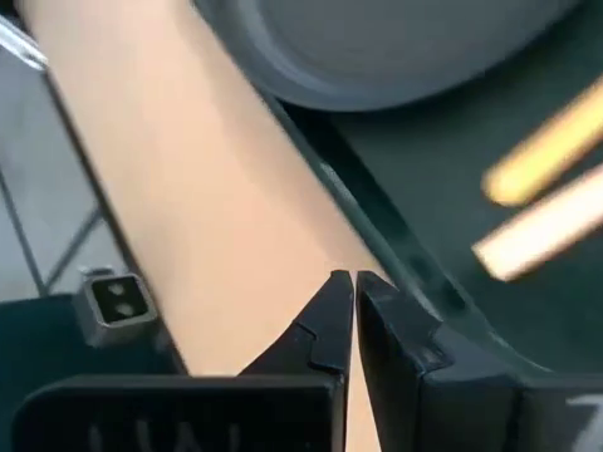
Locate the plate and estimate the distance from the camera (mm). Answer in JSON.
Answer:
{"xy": [423, 50], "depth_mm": 217}

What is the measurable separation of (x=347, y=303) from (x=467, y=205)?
0.517 ft

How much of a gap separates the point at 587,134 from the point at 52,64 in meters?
0.514

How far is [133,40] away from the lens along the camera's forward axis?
381mm

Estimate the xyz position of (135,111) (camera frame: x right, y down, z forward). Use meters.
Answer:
(-0.152, -0.105, 0.381)

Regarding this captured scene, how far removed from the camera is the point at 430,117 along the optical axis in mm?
226

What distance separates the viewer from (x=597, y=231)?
0.186 meters

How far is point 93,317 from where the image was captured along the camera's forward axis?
0.315 m

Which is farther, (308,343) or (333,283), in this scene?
(333,283)

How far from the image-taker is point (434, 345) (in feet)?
0.214

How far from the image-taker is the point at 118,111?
15.50 inches

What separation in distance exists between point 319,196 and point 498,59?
129 mm

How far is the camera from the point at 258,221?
302 mm

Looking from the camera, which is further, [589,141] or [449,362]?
[589,141]

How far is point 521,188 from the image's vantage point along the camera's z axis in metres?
0.191

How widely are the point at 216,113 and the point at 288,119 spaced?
0.090m

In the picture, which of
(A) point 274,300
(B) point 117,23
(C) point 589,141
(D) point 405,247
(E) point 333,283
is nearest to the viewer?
(E) point 333,283

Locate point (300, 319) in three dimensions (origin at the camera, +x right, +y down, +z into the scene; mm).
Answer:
(0, 17, 76)
